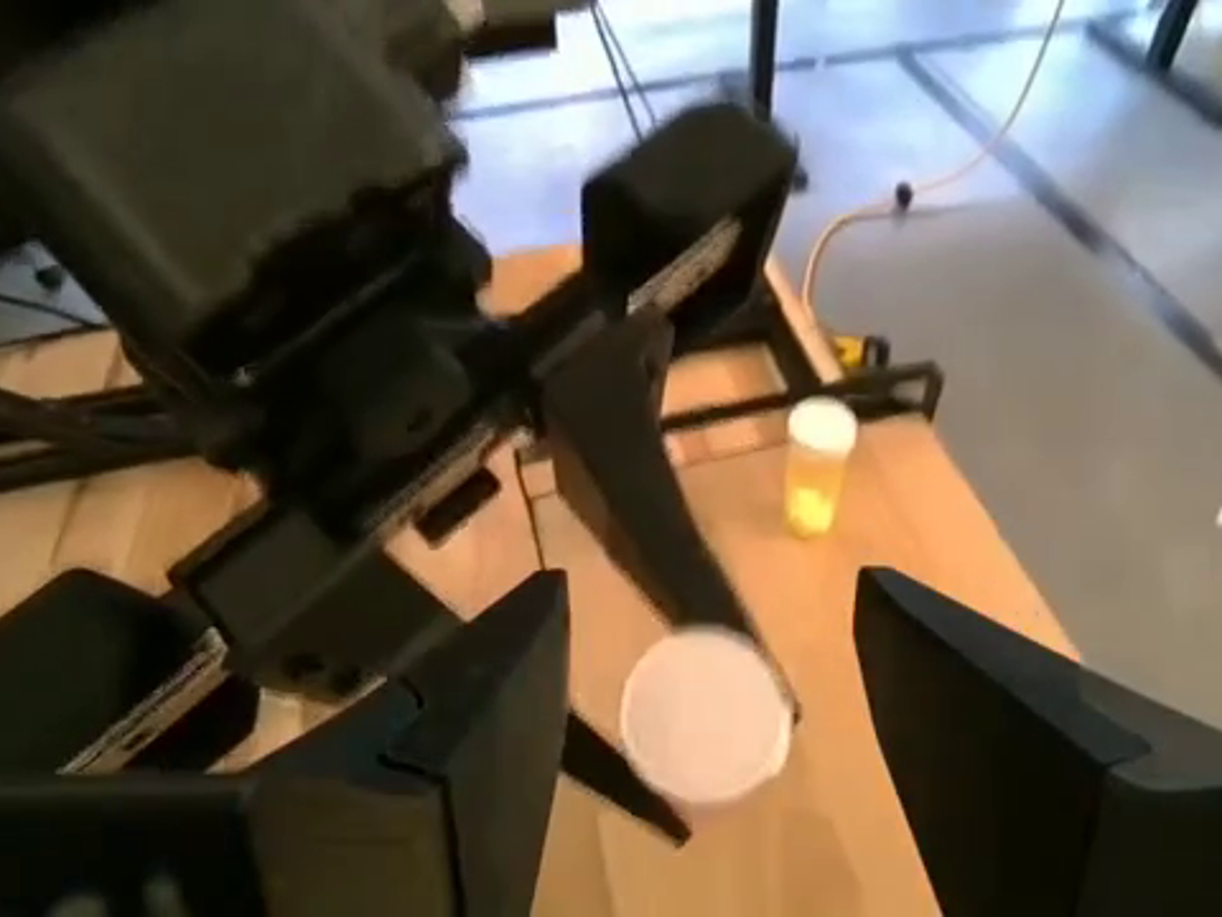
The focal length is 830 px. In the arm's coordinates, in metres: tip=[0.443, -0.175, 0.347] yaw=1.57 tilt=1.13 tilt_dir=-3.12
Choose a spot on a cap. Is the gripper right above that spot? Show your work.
Cap: pixel (706, 706)
Spot straight below the gripper: (722, 702)
Error right in the picture ≈ -0.002 m
Error up in the picture ≈ 0.000 m
Picture right, in the arm's axes = (cos(yaw), sin(yaw)) = (cos(1.57), sin(1.57)) = (0.001, 1.000)
Picture up, in the arm's axes = (-sin(yaw), cos(yaw)) = (-1.000, 0.001)
Move = error right × picture right + error up × picture up = -0.002 × (0.001, 1.000) + 0.000 × (-1.000, 0.001) = (0.000, -0.002) m
Goal = tip + move = (0.443, -0.175) + (0.000, -0.002) = (0.443, -0.177) m
Distance to move = √(0.000² + (-0.002)²) = 0.002 m
Lined up (within 0.02 m)? 0.002 < 0.02, so yes
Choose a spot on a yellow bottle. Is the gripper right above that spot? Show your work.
Yellow bottle: pixel (815, 464)
Spot straight below the gripper: (722, 702)
Error right in the picture ≈ 0.051 m
Error up in the picture ≈ 0.169 m
Picture right, in the arm's axes = (cos(yaw), sin(yaw)) = (cos(1.57), sin(1.57)) = (0.001, 1.000)
Picture up, in the arm's axes = (-sin(yaw), cos(yaw)) = (-1.000, 0.001)
Move = error right × picture right + error up × picture up = 0.051 × (0.001, 1.000) + 0.169 × (-1.000, 0.001) = (-0.169, 0.051) m
Goal = tip + move = (0.443, -0.175) + (-0.169, 0.051) = (0.274, -0.124) m
Distance to move = √((-0.169)² + 0.051²) = 0.177 m
Lined up (within 0.02 m)? 0.177 ≥ 0.02, so no
